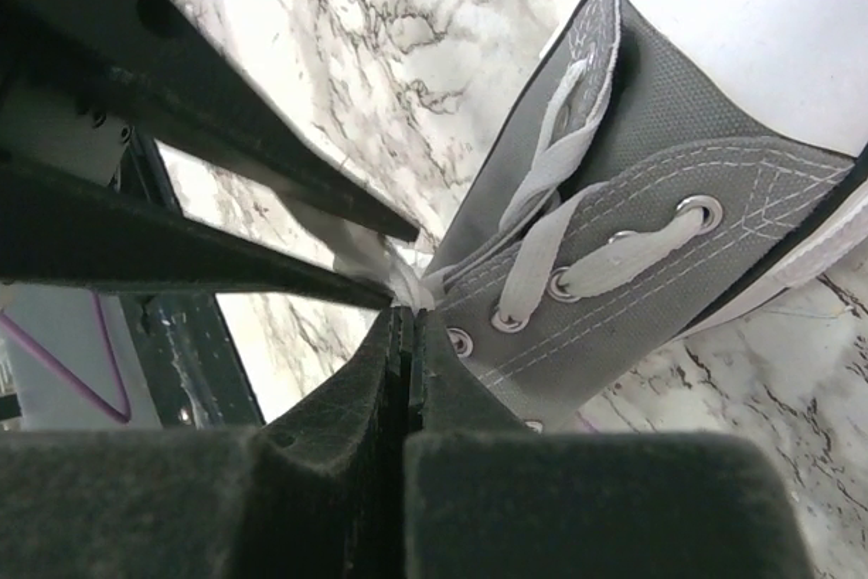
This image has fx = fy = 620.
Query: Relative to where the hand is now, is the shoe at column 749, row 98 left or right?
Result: I'm going with right.
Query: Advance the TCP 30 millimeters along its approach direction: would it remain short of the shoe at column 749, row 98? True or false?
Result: False
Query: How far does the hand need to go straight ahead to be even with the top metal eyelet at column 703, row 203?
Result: 0.006 meters.
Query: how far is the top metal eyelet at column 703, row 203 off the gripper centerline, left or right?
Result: Around 0.060 meters right.
